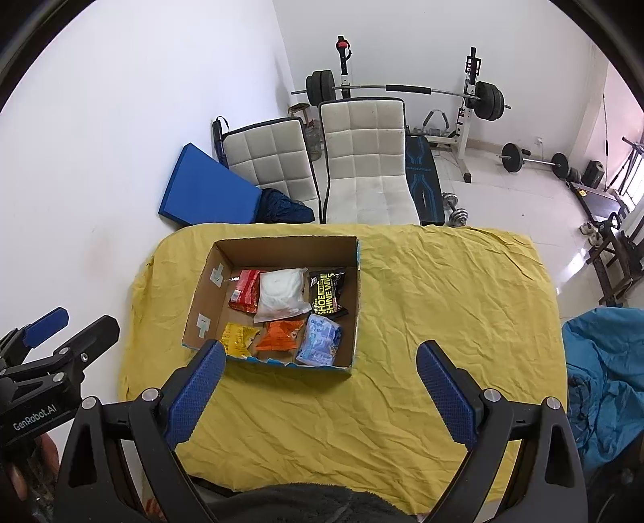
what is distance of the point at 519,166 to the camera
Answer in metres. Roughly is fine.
Around 1.66 m
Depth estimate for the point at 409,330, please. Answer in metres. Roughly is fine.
Around 0.52 m
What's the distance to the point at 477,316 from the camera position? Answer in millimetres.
Around 502 mm
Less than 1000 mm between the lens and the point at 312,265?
Yep
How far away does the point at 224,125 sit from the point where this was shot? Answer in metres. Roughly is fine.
Around 1.03 m
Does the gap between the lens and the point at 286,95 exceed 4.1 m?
Nope
